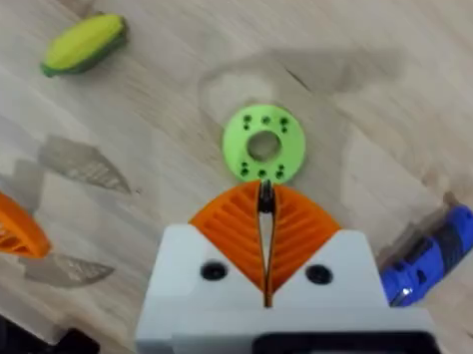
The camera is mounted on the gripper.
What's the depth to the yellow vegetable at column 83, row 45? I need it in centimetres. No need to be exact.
34
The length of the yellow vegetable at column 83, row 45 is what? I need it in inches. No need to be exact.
4
